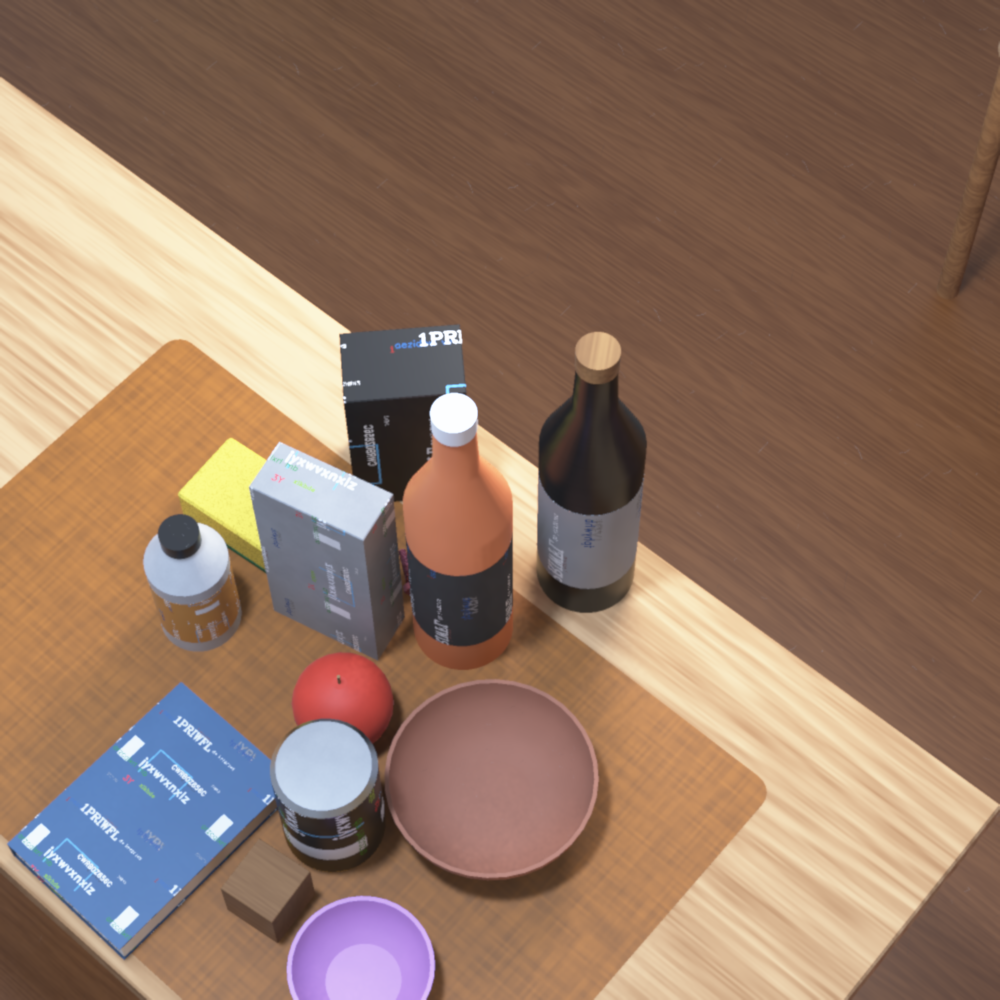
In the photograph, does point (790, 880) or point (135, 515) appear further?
point (135, 515)

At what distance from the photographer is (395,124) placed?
2.92 meters

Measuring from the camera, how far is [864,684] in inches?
98.44

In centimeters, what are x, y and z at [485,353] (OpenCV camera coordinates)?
(-1.8, -18.3, 273.3)

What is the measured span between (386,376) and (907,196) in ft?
4.66

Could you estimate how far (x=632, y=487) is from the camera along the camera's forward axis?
153.8cm

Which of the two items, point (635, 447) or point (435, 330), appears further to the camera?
point (435, 330)

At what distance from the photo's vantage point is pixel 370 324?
2756 millimetres

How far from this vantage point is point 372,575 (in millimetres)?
1550

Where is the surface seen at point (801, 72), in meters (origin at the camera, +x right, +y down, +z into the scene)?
(0.407, -0.577, 2.960)

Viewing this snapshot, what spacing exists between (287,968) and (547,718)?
262 mm

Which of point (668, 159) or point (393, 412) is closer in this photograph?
point (393, 412)

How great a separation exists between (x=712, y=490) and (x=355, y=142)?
2.290 ft

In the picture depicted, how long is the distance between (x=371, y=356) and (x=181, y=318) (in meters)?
0.27

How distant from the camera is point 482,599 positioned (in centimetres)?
156.2

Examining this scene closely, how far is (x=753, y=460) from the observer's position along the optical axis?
265.2cm

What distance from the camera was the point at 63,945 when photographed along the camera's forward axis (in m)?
2.35
